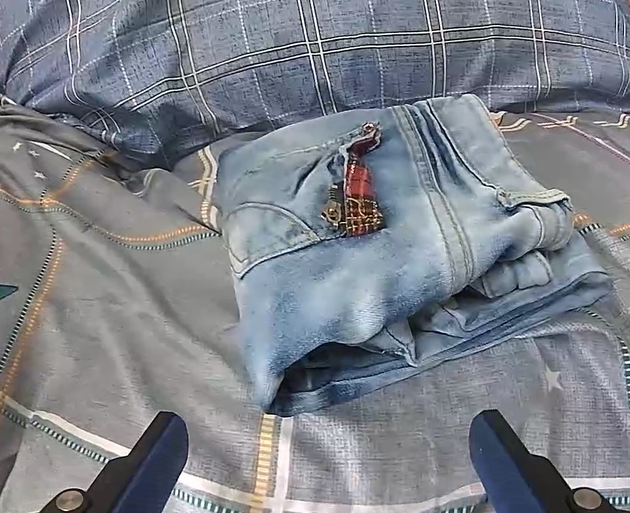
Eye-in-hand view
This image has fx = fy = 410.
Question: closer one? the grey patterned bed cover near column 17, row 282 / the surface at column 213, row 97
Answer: the grey patterned bed cover near column 17, row 282

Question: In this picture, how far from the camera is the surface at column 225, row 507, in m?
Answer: 0.160 meters, roughly.

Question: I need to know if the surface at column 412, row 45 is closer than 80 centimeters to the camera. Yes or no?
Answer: yes

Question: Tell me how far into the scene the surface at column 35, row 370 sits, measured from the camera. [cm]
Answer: Its depth is about 24.4 centimeters.

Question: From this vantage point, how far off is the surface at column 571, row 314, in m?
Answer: 0.200 meters from the camera.

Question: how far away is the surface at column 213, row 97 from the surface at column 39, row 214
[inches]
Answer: 10.1 inches

